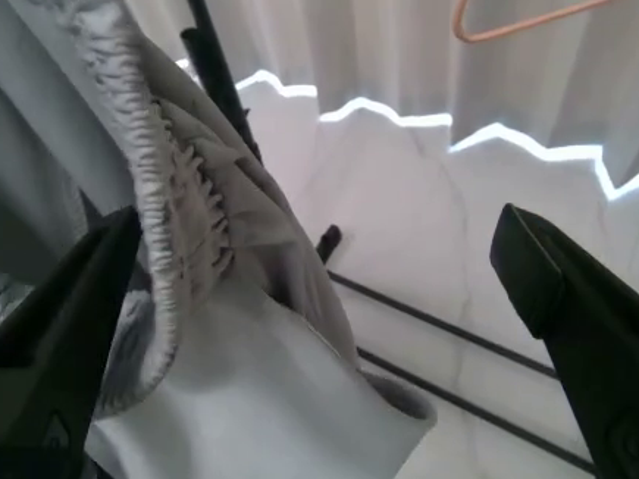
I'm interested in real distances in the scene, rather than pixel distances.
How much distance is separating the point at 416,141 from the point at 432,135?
4.8 centimetres

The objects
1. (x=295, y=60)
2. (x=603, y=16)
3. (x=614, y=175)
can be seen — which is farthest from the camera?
(x=295, y=60)

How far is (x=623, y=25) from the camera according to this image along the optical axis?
3.120ft

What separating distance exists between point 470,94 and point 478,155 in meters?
0.172

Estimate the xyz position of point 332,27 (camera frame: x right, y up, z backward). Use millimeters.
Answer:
(32, 586, -1303)

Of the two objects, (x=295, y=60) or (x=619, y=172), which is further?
(x=295, y=60)

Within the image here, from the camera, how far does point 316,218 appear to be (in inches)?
51.54

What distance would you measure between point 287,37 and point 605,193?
0.961 m

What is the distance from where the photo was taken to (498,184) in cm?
127.3

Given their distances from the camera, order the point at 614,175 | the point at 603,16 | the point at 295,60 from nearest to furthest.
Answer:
the point at 603,16, the point at 614,175, the point at 295,60

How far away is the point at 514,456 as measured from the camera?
0.969 m

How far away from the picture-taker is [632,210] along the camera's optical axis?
1173 mm

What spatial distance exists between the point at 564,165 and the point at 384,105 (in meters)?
0.522

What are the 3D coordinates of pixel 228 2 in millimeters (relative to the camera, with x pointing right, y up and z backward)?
(-281, 723, -1410)

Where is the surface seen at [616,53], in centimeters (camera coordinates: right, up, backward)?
(60.0, 37.9, -100.0)

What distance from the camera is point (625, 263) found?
1.115 meters

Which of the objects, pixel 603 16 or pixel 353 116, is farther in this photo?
pixel 353 116

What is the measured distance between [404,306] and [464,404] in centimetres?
24.6

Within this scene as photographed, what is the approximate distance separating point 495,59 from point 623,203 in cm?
46.1

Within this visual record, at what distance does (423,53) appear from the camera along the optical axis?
49.02 inches

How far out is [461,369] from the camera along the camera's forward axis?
1061 mm

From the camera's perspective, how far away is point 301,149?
1.445 m

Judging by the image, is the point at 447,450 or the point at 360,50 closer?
the point at 447,450
